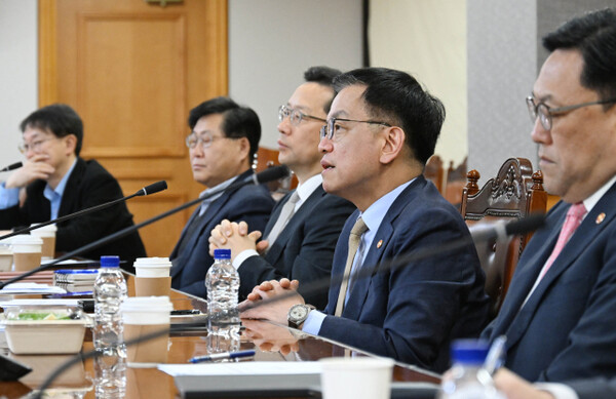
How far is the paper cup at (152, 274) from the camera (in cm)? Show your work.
Edges: (152, 257), (152, 296)
Real span: about 8.9 cm
Span in the image = 296 - 257 = 39 px
Focal length: about 1750 px
Distance from the camera = focal length * real span / span in the image = 1750 * 8.9 / 39 = 399.4 cm
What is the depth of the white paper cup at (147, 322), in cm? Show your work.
Edges: (149, 296), (149, 363)
Real span: about 12.3 cm
Span in the image = 363 - 296 = 67 px
Distance from the camera = focal length * real span / span in the image = 1750 * 12.3 / 67 = 321.3 cm
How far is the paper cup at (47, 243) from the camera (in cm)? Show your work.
Edges: (48, 224), (48, 259)
Real span: about 11.9 cm
Span in the image = 259 - 224 = 35 px
Distance from the camera = focal length * real span / span in the image = 1750 * 11.9 / 35 = 595.0 cm
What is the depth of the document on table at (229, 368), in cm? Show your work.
Edges: (159, 370), (321, 367)
Real span: about 28.2 cm
Span in the image = sqrt((321 - 159)^2 + (370 - 367)^2) = 162 px
Distance from the camera = focal length * real span / span in the image = 1750 * 28.2 / 162 = 304.6 cm
